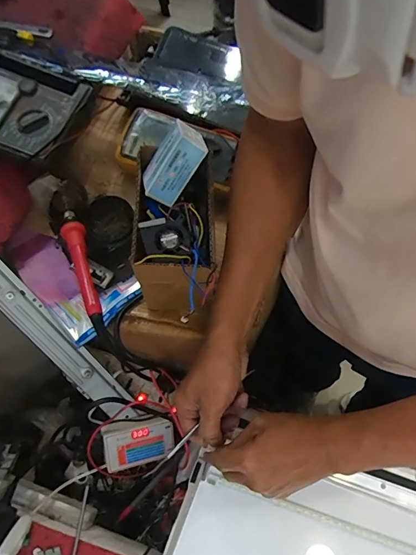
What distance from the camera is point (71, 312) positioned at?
1.637 ft

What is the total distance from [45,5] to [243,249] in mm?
497

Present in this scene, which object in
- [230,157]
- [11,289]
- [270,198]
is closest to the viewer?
[270,198]

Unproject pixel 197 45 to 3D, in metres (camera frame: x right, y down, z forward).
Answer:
(-0.013, -0.329, 0.622)

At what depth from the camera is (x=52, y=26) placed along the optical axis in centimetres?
61.3

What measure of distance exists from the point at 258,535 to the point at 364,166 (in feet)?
7.84

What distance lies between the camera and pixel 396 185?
256 mm

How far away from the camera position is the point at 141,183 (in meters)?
0.43

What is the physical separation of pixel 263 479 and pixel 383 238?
0.756ft

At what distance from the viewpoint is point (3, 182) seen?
49.4cm

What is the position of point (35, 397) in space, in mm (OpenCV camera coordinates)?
(-323, 229, 743)

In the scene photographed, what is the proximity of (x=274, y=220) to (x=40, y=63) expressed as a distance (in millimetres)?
397

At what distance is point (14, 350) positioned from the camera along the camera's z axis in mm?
645

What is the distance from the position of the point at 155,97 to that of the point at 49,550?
1.865ft

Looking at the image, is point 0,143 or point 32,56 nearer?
point 0,143

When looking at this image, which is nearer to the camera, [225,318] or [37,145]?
[225,318]

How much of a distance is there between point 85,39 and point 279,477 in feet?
2.03

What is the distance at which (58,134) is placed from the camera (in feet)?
1.66

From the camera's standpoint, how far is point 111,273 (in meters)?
0.51

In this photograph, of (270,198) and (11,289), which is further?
(11,289)

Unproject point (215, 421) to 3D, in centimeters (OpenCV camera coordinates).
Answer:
(0.8, 14.3, 38.1)

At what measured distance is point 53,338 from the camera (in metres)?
0.51

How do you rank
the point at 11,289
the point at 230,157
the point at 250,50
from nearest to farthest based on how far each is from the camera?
the point at 250,50, the point at 11,289, the point at 230,157
